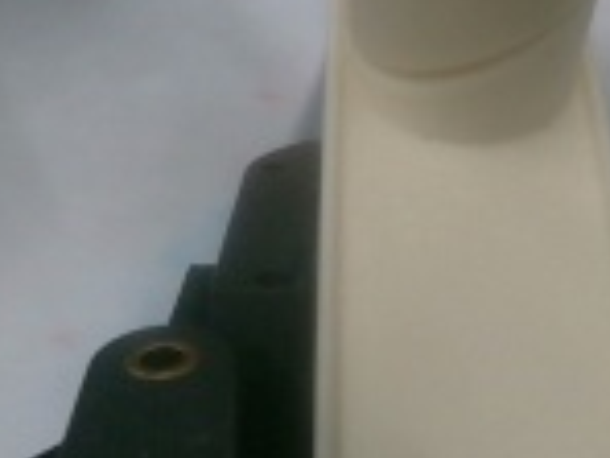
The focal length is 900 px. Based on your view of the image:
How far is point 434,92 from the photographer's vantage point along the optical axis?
90 millimetres

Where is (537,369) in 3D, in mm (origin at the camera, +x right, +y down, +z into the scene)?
(20, 12, 75)

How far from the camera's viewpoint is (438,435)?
72mm

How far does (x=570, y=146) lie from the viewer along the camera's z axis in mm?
89

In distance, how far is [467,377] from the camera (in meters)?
0.07

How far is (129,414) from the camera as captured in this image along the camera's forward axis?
67 mm

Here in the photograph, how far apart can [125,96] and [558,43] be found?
0.490 ft

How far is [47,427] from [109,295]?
29mm

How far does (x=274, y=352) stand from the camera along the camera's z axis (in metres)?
0.08

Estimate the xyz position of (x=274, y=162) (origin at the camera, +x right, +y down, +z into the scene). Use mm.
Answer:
(-3, -8, 105)

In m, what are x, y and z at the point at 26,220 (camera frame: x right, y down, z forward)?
(-0.061, -0.002, 0.204)

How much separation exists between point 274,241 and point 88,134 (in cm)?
13.6

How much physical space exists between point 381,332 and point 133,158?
0.14m

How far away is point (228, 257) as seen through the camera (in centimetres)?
8.8

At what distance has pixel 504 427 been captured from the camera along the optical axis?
0.07m

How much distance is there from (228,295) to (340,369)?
13 mm

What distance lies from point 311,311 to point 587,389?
25 millimetres

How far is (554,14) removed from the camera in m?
0.08
